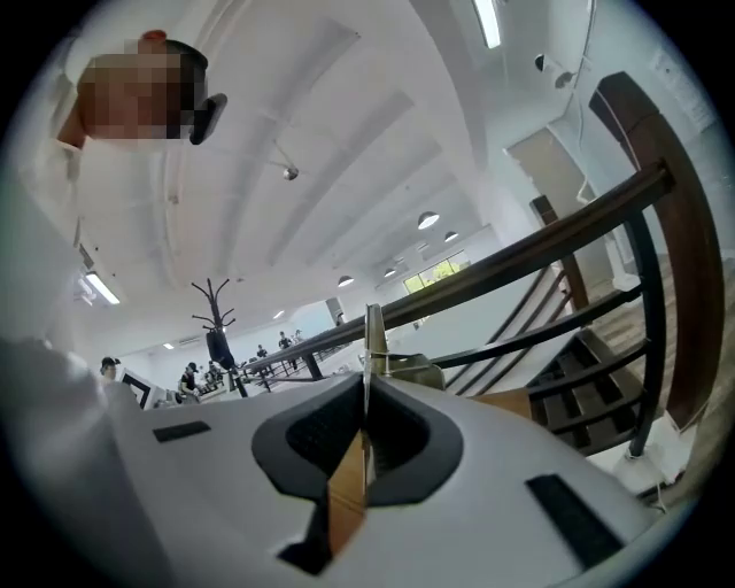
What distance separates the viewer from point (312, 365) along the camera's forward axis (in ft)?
3.150

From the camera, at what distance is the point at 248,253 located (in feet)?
13.372

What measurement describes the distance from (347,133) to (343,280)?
392.9 cm

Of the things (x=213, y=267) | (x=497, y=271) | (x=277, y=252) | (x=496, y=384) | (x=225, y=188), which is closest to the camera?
(x=497, y=271)

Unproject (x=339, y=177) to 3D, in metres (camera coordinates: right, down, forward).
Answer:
(-0.595, -2.300, 3.137)

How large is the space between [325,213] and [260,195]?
1.647 metres

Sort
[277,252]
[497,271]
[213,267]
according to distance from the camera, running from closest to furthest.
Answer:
[497,271]
[213,267]
[277,252]

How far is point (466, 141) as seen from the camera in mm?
1474

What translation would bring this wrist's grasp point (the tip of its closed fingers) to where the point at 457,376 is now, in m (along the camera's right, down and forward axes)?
(1.105, 1.005, 1.769)

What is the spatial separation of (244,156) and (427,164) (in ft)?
12.516

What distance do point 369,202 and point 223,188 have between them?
328.6cm

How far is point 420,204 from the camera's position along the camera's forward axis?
4.949 meters

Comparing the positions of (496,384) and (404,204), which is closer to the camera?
(496,384)

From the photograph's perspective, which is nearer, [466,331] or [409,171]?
[466,331]

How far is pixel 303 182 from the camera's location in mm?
2931

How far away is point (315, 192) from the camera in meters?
3.327

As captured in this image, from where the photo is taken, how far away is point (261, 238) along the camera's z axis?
3.843 m

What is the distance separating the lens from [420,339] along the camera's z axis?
2.144 meters

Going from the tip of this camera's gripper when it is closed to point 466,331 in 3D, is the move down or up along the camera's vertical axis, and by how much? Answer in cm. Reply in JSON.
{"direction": "down", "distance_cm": 40.7}

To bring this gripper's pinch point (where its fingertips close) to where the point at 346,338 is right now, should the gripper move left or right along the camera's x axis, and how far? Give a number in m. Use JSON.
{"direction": "left", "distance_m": 0.085}

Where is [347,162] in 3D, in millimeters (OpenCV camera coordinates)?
(-407, -2455, 2871)

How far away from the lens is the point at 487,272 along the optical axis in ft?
1.184

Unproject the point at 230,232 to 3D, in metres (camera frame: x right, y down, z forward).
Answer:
(-2.962, -1.241, 3.033)

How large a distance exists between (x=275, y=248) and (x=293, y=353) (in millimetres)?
4441

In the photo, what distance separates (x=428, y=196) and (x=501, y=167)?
9.838ft

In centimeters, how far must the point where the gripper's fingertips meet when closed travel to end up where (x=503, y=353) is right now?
47.3

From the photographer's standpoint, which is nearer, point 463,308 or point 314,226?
point 463,308
